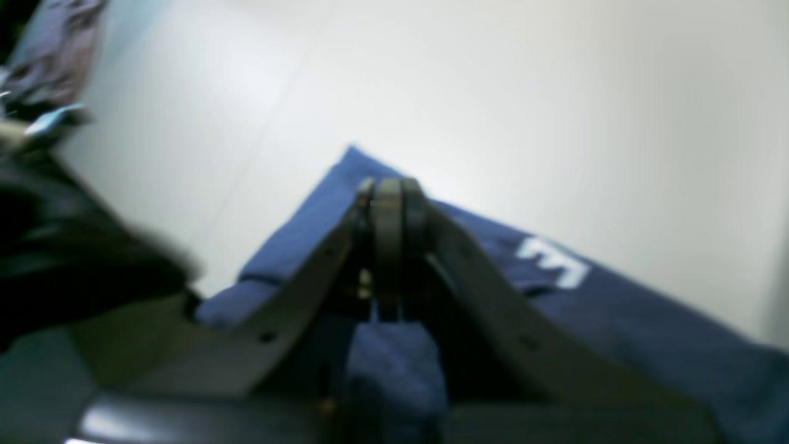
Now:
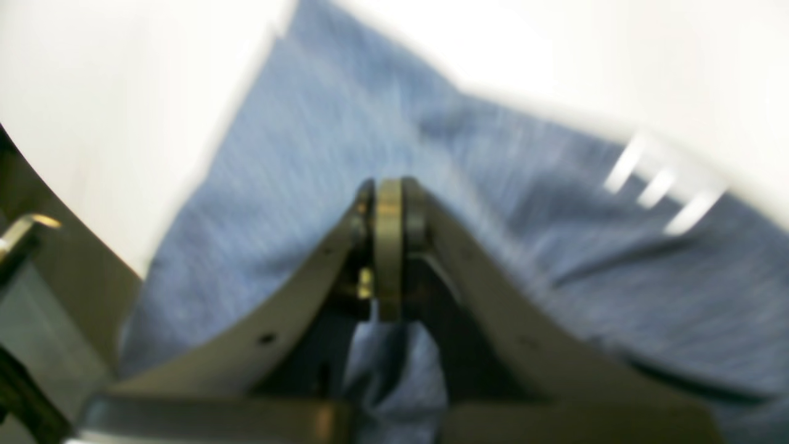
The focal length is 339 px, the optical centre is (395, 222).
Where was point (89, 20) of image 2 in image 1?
[221, 148]
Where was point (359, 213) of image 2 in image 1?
on the gripper
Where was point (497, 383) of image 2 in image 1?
on the gripper
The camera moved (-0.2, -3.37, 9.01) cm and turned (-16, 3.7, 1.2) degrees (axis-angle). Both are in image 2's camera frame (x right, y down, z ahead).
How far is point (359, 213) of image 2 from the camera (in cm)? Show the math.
Match in image 1: it moves with the camera, so can't triangulate
Estimated depth ≈ 9.8 cm
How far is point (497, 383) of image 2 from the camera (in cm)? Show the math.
Match in image 1: it moves with the camera, so can't triangulate
Estimated depth ≈ 5.8 cm
